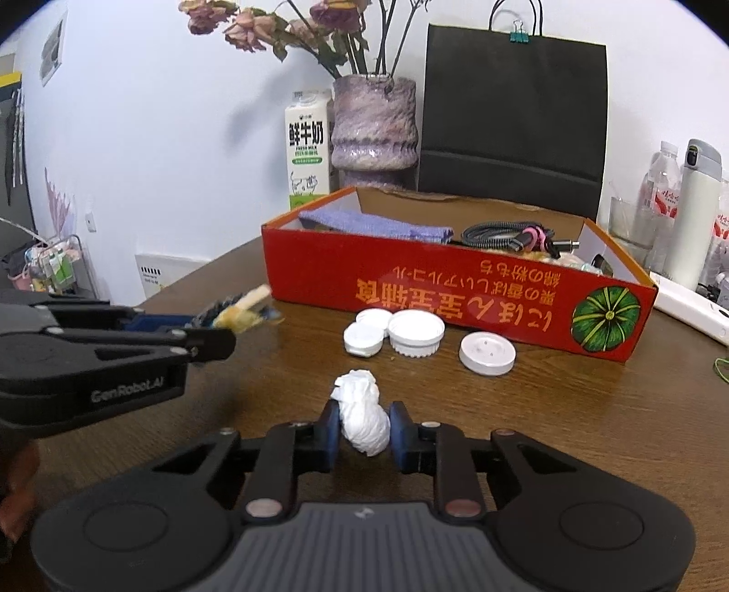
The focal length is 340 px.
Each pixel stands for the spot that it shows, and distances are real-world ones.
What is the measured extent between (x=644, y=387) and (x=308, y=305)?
29.8 centimetres

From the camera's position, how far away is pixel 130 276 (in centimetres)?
106.8

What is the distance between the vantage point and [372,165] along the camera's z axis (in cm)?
43.8

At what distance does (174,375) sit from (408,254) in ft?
0.579

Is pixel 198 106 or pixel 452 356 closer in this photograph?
pixel 452 356

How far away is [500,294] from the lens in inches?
9.07

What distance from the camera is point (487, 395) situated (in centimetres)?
20.2

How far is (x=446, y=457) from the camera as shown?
7.6 centimetres

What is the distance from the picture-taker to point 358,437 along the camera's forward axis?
127 mm

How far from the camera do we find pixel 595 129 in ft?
0.973

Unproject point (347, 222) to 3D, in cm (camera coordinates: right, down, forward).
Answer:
(-1.8, -10.3, 31.9)

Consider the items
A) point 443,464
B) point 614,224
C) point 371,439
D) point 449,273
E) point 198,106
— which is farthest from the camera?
point 198,106

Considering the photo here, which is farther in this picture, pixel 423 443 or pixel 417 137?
pixel 417 137

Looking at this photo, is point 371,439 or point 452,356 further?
point 452,356

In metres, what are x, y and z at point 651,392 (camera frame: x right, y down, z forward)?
(0.224, 0.050, 0.191)

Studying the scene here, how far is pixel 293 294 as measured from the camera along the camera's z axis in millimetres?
297

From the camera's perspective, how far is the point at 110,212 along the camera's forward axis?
945 millimetres

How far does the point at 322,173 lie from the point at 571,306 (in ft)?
1.420

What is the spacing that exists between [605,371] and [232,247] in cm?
81.4

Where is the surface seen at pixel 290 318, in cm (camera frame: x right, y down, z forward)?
(-6.4, -0.8, 28.2)

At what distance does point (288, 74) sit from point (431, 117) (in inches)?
13.72

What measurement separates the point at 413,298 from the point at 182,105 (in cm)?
82.3

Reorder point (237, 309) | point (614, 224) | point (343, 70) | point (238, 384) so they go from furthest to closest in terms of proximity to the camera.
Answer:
point (343, 70), point (614, 224), point (238, 384), point (237, 309)
